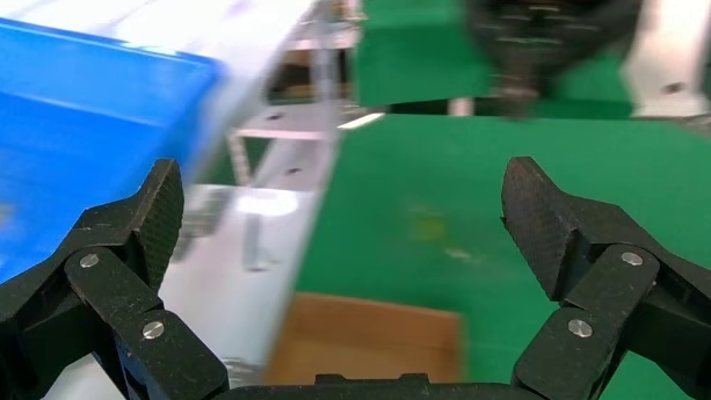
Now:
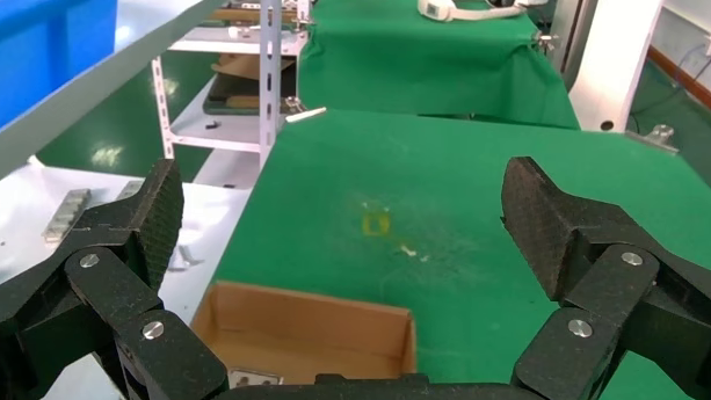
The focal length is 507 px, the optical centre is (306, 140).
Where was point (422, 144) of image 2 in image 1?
[471, 145]
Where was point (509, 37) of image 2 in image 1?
hidden
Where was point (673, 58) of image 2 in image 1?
out of view
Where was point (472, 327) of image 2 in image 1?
[516, 322]
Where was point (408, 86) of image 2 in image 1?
[460, 71]
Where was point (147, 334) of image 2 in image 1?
on the gripper
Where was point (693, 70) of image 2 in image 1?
out of view
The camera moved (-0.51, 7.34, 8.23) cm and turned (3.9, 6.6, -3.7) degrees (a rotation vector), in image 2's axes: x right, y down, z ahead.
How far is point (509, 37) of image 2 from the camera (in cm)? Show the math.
Match in image 1: hidden, so can't triangulate
Depth ≈ 123.3 cm
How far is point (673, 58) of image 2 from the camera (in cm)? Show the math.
Match in image 1: out of view, so can't triangulate
Depth ≈ 299.3 cm
